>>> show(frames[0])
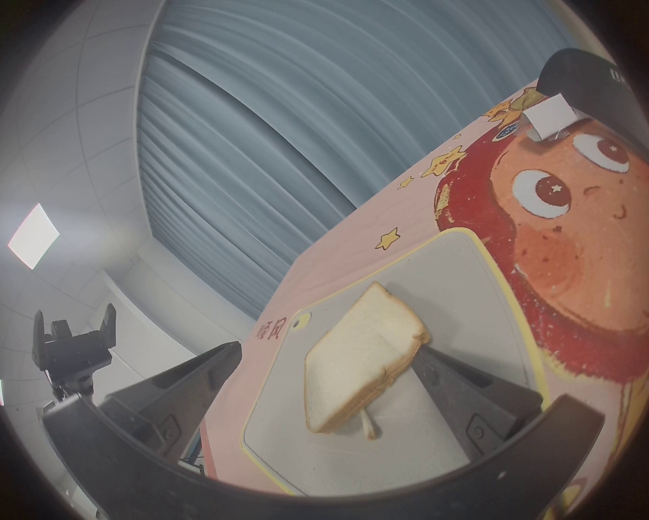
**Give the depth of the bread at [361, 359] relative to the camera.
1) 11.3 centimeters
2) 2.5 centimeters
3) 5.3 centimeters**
1

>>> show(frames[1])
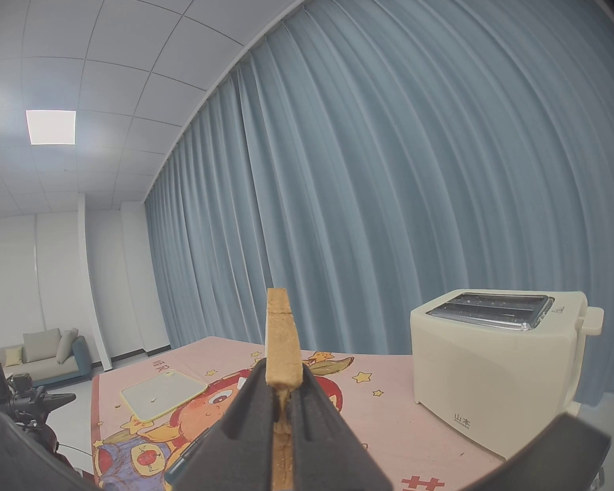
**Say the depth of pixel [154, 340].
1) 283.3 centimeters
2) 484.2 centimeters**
1

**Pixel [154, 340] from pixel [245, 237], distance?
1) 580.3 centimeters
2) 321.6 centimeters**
2

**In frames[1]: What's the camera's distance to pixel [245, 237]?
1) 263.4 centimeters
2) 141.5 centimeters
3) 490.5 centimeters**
2

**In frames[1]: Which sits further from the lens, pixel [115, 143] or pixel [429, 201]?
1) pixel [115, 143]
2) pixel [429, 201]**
1

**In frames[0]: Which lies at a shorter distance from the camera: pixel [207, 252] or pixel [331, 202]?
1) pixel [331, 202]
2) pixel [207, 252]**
1

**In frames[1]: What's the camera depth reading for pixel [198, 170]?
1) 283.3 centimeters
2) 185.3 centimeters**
2

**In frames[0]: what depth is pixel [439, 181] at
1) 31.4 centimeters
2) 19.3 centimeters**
2

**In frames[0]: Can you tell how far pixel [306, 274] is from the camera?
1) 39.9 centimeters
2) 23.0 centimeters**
1

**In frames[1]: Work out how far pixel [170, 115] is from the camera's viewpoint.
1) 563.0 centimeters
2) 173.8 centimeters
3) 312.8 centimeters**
2

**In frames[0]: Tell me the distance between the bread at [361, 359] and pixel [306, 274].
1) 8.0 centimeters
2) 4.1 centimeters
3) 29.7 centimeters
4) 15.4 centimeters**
3

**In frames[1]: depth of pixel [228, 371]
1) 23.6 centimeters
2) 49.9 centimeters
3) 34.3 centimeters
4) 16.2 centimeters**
2

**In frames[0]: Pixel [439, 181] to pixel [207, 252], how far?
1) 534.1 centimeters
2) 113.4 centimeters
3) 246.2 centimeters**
3

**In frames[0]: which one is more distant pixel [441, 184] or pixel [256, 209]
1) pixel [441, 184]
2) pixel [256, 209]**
2

